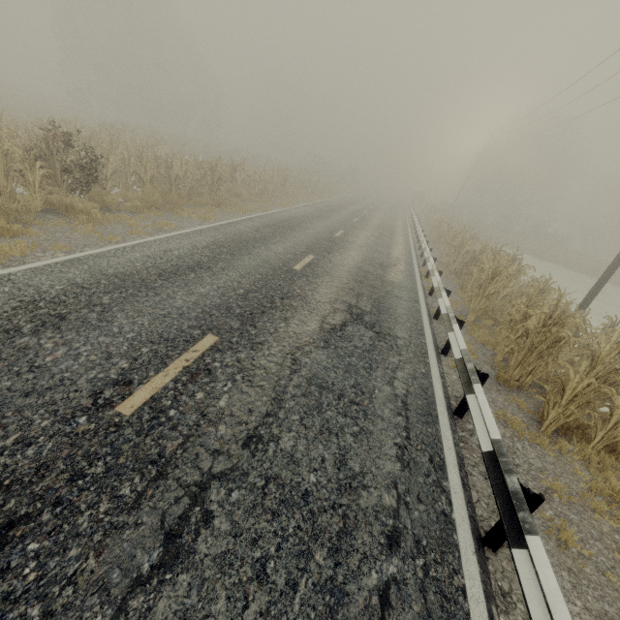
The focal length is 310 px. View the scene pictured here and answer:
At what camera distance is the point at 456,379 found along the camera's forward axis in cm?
599

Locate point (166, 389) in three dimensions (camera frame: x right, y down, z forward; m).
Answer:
(-1.65, 0.92, 3.56)

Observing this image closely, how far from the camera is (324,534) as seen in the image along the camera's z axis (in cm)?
268

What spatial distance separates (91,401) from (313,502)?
2441 millimetres

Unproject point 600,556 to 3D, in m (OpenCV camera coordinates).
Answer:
(3.24, 2.75, 3.46)

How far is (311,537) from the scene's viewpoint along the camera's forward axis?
2629mm

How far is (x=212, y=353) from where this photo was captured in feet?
14.3

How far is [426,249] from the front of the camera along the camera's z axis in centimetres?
1271

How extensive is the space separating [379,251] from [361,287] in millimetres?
5308

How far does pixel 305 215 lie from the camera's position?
53.9ft

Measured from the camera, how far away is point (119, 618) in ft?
6.25

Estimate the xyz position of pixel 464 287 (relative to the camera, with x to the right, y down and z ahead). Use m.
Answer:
(5.84, -0.86, 11.73)

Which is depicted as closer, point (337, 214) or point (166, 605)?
point (166, 605)

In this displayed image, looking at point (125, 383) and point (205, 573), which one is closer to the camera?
point (205, 573)

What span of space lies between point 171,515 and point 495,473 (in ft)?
9.84

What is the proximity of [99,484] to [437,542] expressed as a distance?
3.05 m

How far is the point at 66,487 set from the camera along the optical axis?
2.44 m

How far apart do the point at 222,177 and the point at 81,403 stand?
13.7m

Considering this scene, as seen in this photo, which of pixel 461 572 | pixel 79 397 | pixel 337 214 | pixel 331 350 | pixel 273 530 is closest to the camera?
pixel 273 530

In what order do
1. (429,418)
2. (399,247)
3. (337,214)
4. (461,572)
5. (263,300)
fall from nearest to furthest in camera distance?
1. (461,572)
2. (429,418)
3. (263,300)
4. (399,247)
5. (337,214)

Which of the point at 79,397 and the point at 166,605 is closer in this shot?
the point at 166,605
